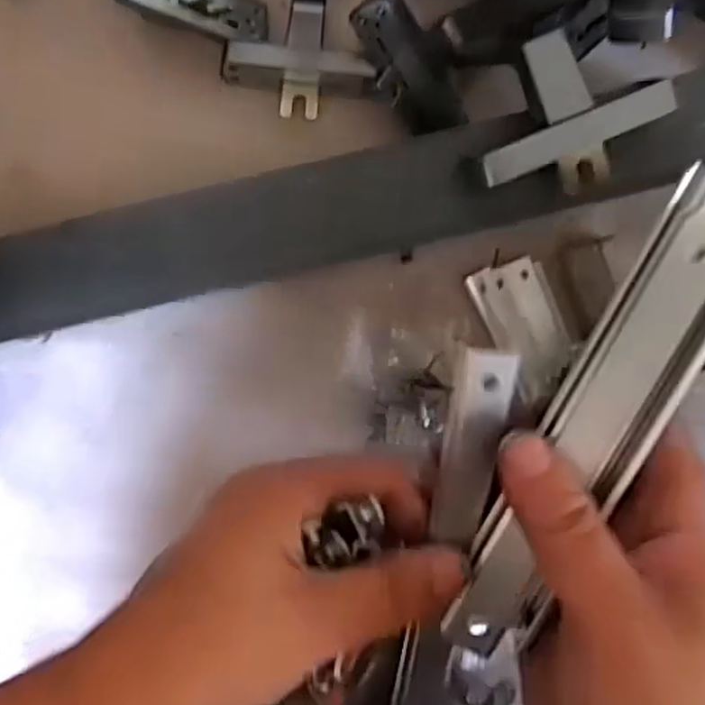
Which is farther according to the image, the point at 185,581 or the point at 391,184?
the point at 391,184

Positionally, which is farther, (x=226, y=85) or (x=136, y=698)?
(x=226, y=85)

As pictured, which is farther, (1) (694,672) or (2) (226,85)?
(2) (226,85)

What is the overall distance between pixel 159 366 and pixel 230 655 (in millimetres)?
272

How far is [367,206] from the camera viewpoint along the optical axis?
0.361 metres

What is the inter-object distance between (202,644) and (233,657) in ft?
0.034

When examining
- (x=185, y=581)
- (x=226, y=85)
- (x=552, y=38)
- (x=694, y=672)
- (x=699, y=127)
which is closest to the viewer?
(x=694, y=672)

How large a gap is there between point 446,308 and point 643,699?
0.286 metres

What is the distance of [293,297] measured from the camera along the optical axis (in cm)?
46.8

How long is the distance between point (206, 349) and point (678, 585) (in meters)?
0.323

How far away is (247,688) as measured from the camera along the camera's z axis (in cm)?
22.3

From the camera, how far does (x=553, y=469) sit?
231 millimetres

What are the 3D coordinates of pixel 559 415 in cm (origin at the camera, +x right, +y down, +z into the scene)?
(6.6, 1.9, 24.0)

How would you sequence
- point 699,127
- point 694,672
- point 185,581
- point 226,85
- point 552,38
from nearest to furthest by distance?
point 694,672
point 185,581
point 552,38
point 699,127
point 226,85

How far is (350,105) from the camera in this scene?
1.436 ft

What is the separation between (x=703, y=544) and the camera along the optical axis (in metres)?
0.222

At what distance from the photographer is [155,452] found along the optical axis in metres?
0.473

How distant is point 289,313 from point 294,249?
10.3 centimetres

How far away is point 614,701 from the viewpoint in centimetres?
20.9

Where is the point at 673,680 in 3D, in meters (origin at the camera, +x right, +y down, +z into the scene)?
(0.083, 0.084, 0.205)

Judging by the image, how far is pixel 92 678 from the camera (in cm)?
22.0

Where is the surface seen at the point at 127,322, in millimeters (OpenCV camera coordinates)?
(-146, -21, 460)

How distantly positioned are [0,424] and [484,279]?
329 mm
